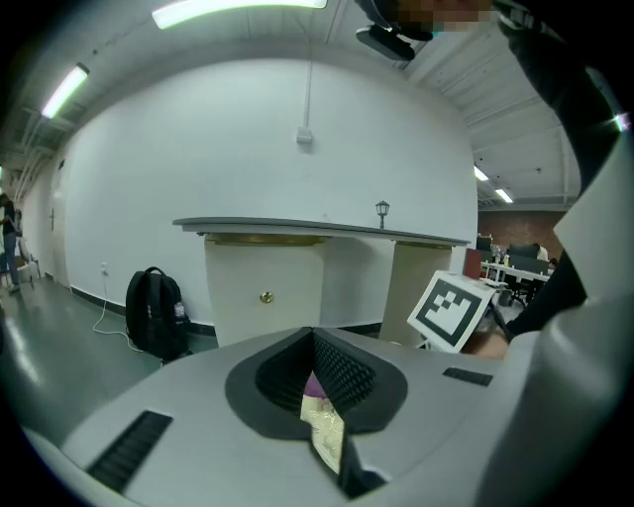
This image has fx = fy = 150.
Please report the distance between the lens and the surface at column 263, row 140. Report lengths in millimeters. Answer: 744 millimetres.
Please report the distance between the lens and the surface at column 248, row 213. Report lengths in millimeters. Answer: 798 millimetres.
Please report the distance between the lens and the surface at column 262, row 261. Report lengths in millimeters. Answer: 312 millimetres.
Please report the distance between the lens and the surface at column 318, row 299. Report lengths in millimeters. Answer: 456 millimetres.
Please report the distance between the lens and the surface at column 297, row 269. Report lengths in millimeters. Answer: 354 millimetres.
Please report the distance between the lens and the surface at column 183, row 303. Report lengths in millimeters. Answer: 787 millimetres.
